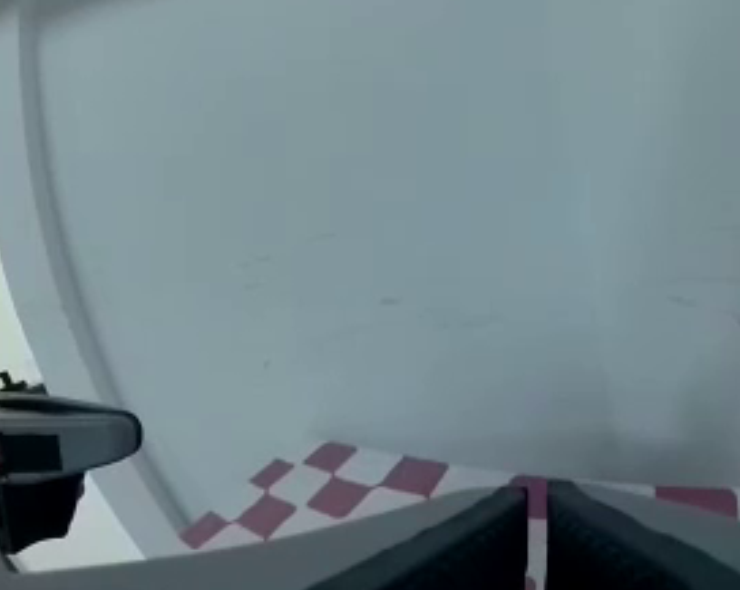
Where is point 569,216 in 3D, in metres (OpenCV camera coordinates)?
(0.366, -0.152, 0.702)

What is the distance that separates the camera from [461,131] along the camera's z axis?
2.243ft

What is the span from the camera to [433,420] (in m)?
0.77

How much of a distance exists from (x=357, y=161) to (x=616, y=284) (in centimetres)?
49.6

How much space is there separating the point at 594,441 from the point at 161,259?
0.91 metres

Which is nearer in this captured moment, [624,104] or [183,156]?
[624,104]

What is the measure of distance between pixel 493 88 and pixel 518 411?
62.7 centimetres

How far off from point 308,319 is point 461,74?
0.50m

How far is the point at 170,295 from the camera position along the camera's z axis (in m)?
0.74

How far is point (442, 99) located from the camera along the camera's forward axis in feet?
2.22

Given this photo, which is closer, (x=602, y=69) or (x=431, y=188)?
(x=602, y=69)

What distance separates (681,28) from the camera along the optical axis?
0.32 m

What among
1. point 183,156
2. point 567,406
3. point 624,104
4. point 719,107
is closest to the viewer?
point 719,107

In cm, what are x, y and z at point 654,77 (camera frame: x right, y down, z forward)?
(33.3, -28.4, 38.9)

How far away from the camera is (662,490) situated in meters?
0.33

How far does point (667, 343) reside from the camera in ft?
1.66

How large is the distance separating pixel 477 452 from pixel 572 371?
0.843 feet

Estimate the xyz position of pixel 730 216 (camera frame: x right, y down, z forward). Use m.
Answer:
(0.386, -0.090, 0.327)

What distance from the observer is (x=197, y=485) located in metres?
0.80

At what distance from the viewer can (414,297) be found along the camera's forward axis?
73.5 cm

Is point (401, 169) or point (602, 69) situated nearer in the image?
point (602, 69)

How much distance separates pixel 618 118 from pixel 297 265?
564 mm

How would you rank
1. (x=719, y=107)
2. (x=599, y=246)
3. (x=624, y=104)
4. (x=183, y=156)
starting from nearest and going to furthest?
1. (x=719, y=107)
2. (x=624, y=104)
3. (x=599, y=246)
4. (x=183, y=156)
